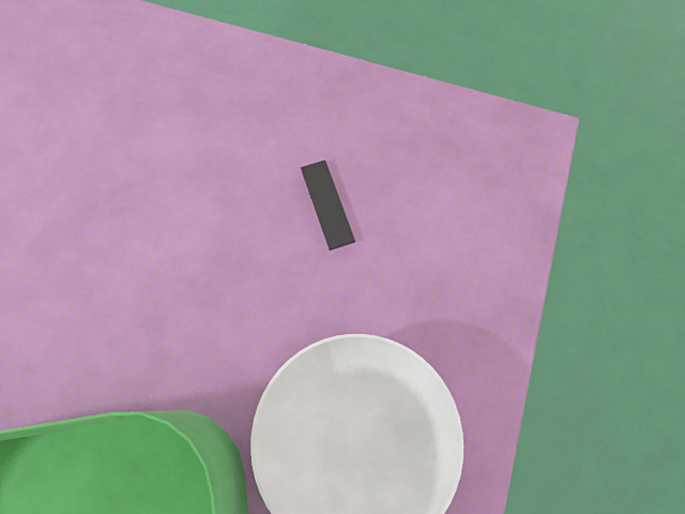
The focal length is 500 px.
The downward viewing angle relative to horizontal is 73°.
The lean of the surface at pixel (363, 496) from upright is 59°.
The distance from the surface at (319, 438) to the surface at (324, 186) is 9.4 inches.
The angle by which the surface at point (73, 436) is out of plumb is 90°.
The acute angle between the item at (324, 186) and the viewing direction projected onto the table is 22°.
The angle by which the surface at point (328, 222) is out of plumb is 89°.
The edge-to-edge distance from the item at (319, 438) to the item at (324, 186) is 3.9 inches.
